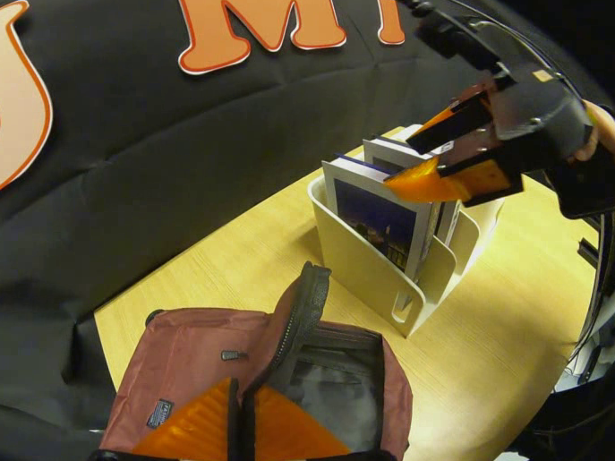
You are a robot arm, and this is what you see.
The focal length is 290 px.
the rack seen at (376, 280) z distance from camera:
0.400 m.
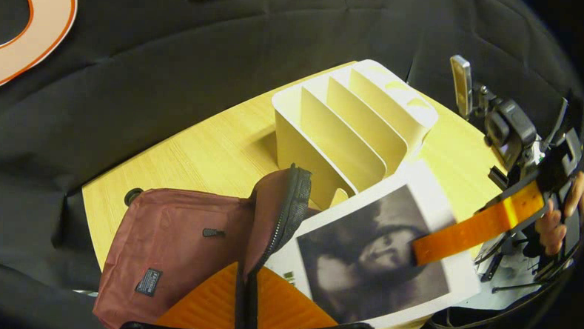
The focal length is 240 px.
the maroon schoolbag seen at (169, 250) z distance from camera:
0.314 m.
